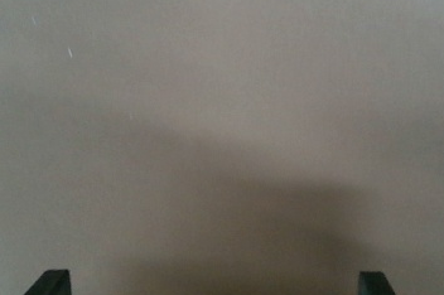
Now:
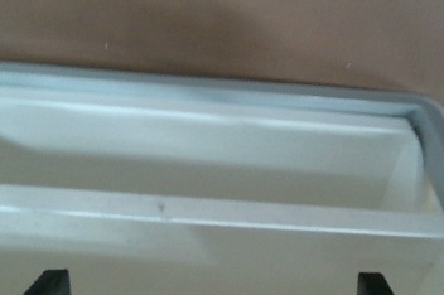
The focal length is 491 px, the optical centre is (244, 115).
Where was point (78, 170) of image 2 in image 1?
out of view
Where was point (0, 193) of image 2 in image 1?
out of view
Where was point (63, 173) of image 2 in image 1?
out of view
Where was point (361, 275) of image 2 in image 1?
on the gripper
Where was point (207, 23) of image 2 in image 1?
out of view
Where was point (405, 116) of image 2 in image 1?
out of view
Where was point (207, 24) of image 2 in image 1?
out of view
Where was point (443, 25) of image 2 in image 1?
out of view
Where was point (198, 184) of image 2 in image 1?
out of view
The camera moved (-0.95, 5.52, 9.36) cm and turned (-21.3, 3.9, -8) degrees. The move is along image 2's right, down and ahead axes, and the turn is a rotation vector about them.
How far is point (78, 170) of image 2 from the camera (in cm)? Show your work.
Match in image 1: out of view, so can't triangulate
Depth by eye ≈ 26.6 cm
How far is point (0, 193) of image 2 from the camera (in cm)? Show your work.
Match in image 1: out of view, so can't triangulate
Depth by eye ≈ 18.9 cm
